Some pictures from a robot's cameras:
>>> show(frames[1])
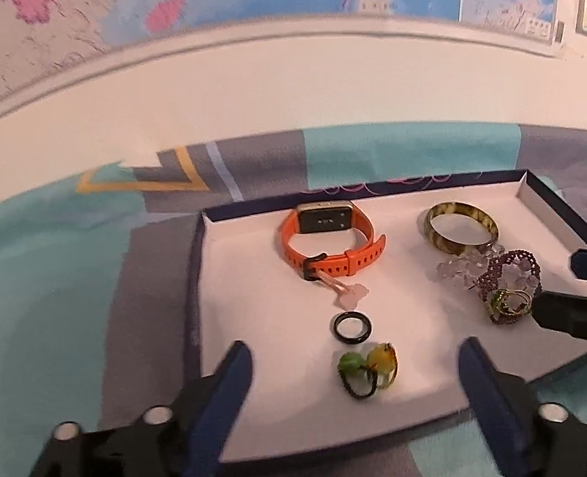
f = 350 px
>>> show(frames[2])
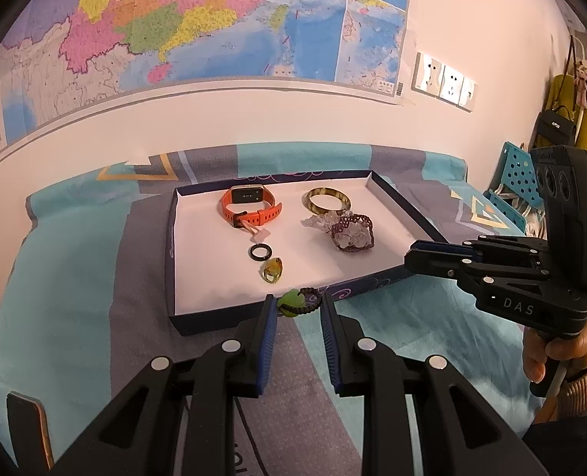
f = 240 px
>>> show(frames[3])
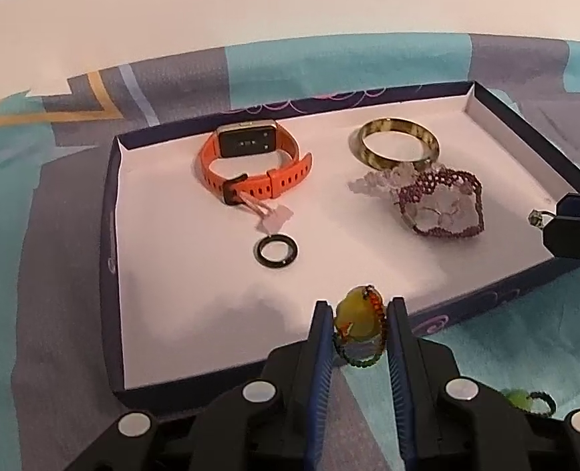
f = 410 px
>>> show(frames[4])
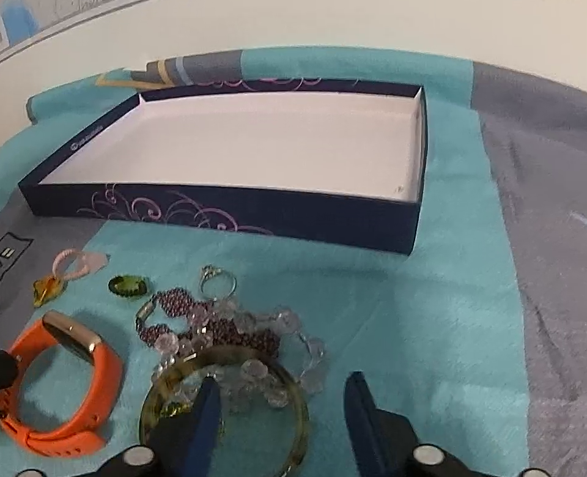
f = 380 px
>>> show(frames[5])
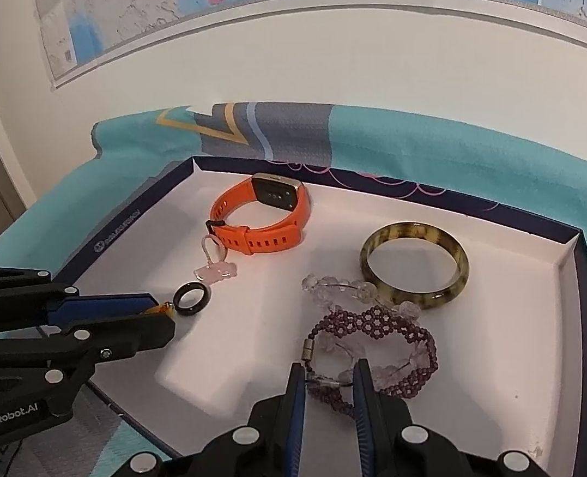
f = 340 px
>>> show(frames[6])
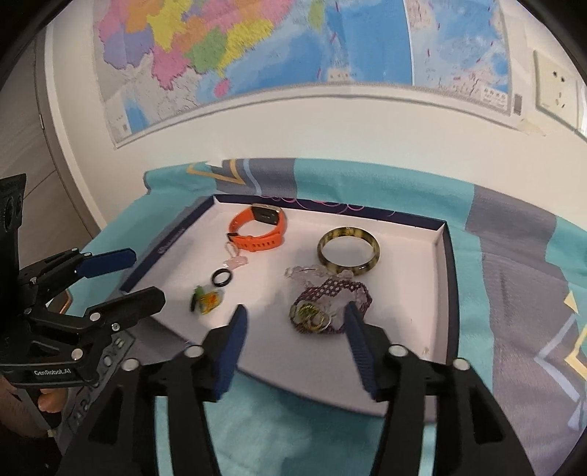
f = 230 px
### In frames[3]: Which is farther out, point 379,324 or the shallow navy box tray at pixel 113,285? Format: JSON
{"value": "shallow navy box tray at pixel 113,285"}

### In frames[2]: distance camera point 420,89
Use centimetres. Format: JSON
{"value_cm": 37.2}

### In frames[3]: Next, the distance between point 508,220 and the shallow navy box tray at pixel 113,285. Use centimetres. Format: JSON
{"value_cm": 23.8}

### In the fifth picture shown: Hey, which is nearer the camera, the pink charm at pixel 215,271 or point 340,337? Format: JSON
{"value": "point 340,337"}

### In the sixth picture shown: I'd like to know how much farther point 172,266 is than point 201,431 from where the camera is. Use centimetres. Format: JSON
{"value_cm": 19.8}

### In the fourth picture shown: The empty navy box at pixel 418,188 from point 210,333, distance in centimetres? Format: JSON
{"value_cm": 12.0}

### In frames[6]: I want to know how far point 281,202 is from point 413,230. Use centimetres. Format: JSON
{"value_cm": 15.3}

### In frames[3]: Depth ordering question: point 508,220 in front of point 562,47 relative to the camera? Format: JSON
{"value": true}

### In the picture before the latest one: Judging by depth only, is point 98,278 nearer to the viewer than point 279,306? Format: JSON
{"value": false}

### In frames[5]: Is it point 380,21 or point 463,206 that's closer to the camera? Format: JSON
{"value": "point 463,206"}

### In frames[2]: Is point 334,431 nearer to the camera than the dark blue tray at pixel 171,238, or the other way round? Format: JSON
{"value": "point 334,431"}

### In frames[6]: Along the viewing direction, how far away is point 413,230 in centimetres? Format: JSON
{"value_cm": 21.2}

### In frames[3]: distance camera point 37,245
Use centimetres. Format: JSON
{"value_cm": 23.4}

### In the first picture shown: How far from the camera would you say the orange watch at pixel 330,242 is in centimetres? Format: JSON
{"value_cm": 25.9}

